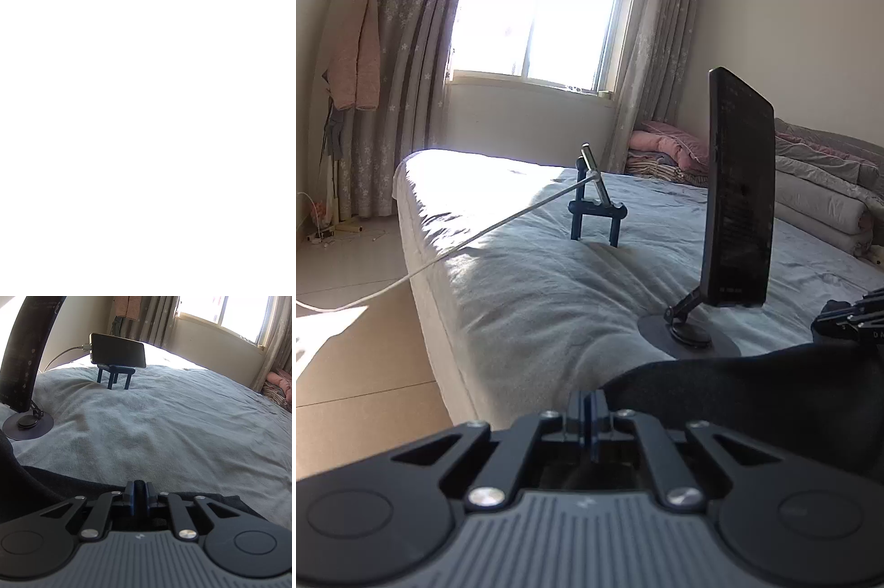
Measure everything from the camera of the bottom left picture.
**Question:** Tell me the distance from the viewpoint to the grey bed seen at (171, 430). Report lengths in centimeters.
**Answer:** 26.8

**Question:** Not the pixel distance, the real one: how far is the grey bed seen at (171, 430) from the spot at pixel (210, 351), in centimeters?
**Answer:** 200.7

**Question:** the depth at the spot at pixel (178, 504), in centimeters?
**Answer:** 8.1

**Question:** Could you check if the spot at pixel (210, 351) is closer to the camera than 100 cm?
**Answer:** Nope

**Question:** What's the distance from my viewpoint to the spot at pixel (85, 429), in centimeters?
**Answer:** 21.1

